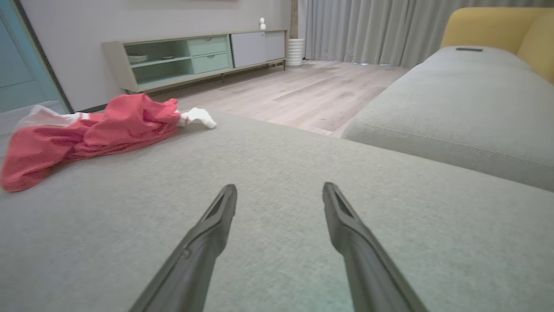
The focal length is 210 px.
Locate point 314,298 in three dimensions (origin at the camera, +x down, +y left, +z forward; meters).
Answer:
(0.079, -0.024, 0.133)

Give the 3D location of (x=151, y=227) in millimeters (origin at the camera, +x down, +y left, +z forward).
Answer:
(49, 115, 193)

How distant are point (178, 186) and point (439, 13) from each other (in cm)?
376.8

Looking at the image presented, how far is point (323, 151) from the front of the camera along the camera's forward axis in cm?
29.8

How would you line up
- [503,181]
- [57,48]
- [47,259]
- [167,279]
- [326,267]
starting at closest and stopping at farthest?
[167,279] < [326,267] < [47,259] < [503,181] < [57,48]

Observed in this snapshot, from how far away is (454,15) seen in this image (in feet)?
6.412

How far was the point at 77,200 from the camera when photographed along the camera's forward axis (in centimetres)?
23.6

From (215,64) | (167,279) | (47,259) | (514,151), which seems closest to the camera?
(167,279)

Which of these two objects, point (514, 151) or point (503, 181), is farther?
point (514, 151)

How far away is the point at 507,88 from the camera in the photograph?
60.3cm

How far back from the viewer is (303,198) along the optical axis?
210 mm

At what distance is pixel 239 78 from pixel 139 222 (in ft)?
9.086

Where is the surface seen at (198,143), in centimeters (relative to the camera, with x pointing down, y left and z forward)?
(-4.7, 12.5, 33.5)

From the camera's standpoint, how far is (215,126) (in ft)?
1.310

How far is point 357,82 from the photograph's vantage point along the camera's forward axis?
2.284 m

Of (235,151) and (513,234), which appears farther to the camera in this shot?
(235,151)

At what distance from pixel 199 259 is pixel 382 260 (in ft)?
0.190

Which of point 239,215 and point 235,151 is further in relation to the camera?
point 235,151

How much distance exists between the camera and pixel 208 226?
0.264 ft

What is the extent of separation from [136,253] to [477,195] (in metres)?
0.324

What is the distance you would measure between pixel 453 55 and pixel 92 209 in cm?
173.2

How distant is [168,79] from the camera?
6.180 feet

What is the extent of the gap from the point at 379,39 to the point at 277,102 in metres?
2.430
